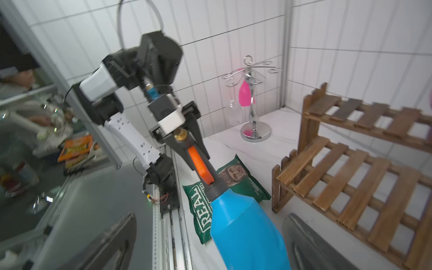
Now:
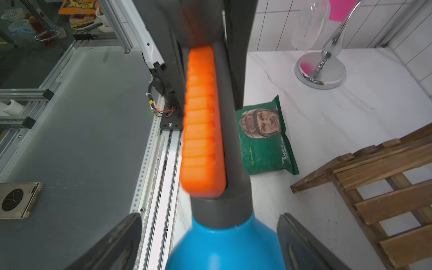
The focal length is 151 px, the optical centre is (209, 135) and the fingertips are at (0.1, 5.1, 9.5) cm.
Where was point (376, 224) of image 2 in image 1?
[308, 194]
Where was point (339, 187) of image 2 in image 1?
[283, 185]
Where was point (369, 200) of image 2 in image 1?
[298, 184]
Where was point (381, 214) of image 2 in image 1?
[307, 188]
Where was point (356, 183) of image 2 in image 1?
[289, 179]
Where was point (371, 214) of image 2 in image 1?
[302, 190]
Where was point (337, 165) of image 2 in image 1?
[276, 173]
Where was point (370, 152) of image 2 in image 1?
[287, 160]
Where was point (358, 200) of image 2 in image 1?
[294, 187]
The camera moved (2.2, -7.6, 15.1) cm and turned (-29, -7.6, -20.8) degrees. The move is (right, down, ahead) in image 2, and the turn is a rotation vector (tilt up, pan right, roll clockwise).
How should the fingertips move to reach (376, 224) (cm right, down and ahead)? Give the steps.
Match in image 1: (308, 194)
Lens distortion: small
With the camera's turn undone = (308, 194) rotated by (29, 7.6, 20.8) degrees = (311, 151)
Disparity in y = 151 − 224 = -73 px
Pixels from centre = 151 − 135 = 16 px
Depth = (focal length × move down − pixels from centre × move ahead) / disparity = (151 × (-7.6) − 16 × 15.1) / (-73) = (-1147.6 − 241.6) / (-73) = -1389.2 / (-73) = 19.0 cm
Right of the camera ≈ 21.1 cm
Down from the camera ≈ 10.5 cm
Offset = (right, down, depth) − fingertips = (21.1, 10.5, 19.0) − (0.1, 5.1, 9.5) = (21.0, 5.4, 9.5) cm
Between the fingers? no
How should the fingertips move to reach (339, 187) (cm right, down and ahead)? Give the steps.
Match in image 1: (283, 185)
Lens distortion: small
With the camera's turn undone = (283, 185) rotated by (29, 7.6, 20.8) degrees = (293, 135)
Disparity in y = 135 − 187 = -52 px
Pixels from centre = 135 − 135 = 0 px
Depth = (focal length × move down − pixels from centre × move ahead) / disparity = (151 × (-7.6) − 0 × 15.1) / (-52) = (-1147.6 − 0) / (-52) = -1147.6 / (-52) = 22.1 cm
Right of the camera ≈ 19.1 cm
Down from the camera ≈ 7.1 cm
Offset = (right, down, depth) − fingertips = (19.1, 7.1, 22.1) − (0.1, 5.1, 9.5) = (19.0, 2.0, 12.6) cm
Between the fingers? no
